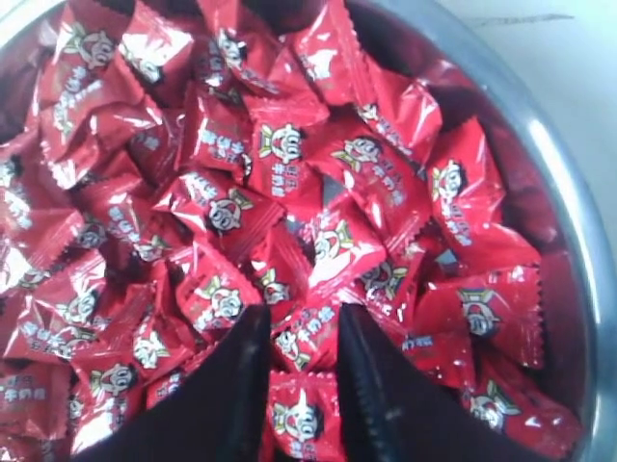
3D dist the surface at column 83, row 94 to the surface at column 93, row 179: 2.9 centimetres.
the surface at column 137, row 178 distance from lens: 16.1 centimetres.
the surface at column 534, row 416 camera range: 12.5 centimetres.
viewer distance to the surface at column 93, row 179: 16.2 centimetres.
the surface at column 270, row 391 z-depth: 15.1 centimetres.
